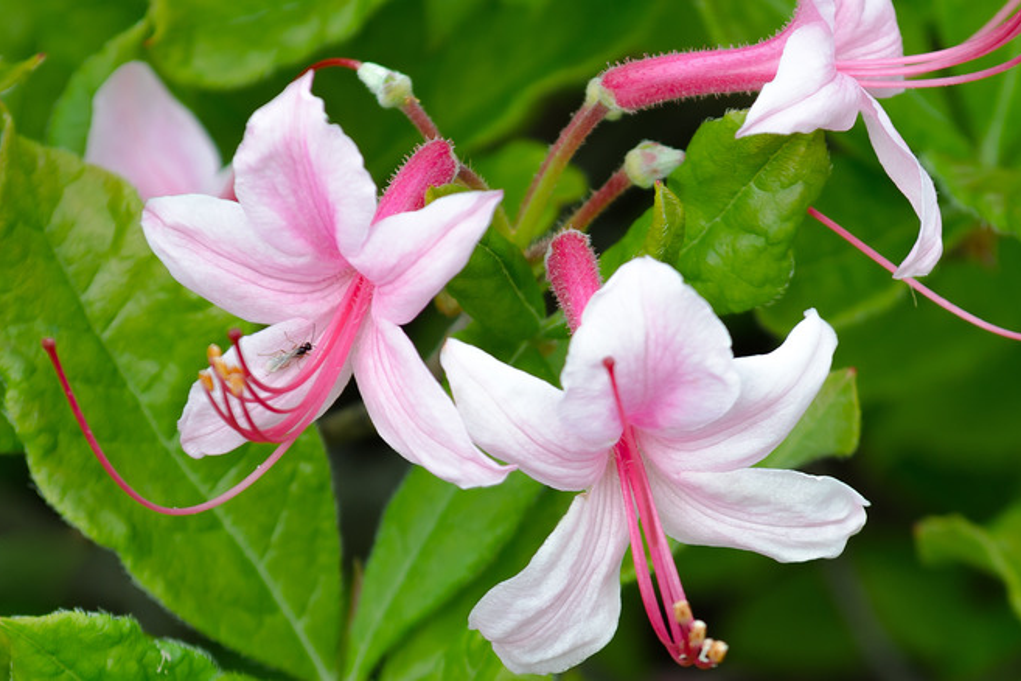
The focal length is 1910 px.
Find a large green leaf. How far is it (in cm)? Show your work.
Location: (738, 212)
Edge pixels: (692, 285), (787, 136)
Apparent size = √((787 - 692)² + (285 - 136)²) = 177 px
Physical size ≈ 1.7 cm
Distance = focal length · physical size / apparent size = 1910 · 1.7 / 177 = 18.3 cm
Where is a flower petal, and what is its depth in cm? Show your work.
Location: (759, 512)
Edge pixels: (655, 501), (863, 521)
Apparent size = √((863 - 655)² + (521 - 501)²) = 209 px
Physical size ≈ 1.9 cm
Distance = focal length · physical size / apparent size = 1910 · 1.9 / 209 = 17.4 cm
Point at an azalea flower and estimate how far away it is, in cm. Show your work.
Location: (644, 459)
Edge pixels: (557, 670), (706, 303)
Apparent size = √((706 - 557)² + (670 - 303)²) = 396 px
Physical size ≈ 3.6 cm
Distance = focal length · physical size / apparent size = 1910 · 3.6 / 396 = 17.4 cm
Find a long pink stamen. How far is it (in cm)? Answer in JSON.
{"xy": [984, 322], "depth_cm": 19.5}
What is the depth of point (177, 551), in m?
0.195
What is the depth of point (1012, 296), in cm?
28.4
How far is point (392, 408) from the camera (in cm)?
17.2
